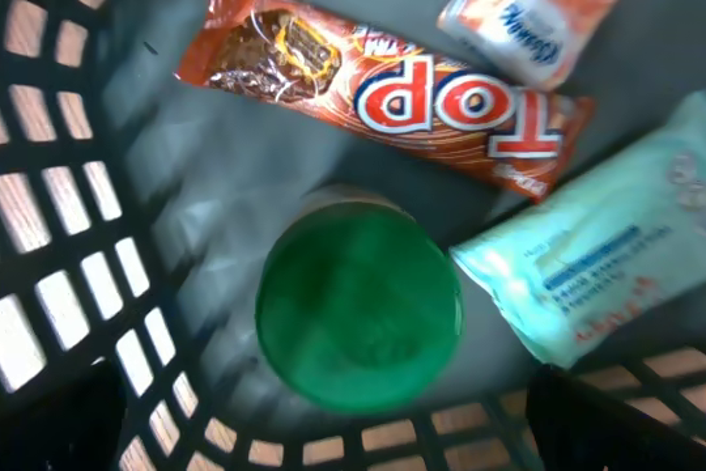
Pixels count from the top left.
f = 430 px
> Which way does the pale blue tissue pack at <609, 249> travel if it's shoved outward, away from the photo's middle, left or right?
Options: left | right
right
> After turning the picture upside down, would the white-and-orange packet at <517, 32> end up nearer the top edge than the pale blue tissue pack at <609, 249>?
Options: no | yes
no
